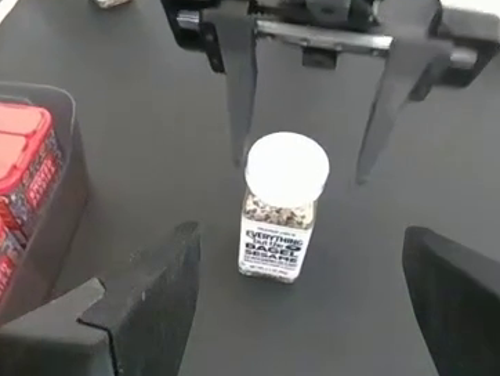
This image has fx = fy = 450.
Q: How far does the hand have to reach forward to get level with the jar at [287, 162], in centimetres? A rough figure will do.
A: 14 centimetres
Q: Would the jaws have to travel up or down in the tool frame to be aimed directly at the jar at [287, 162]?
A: down
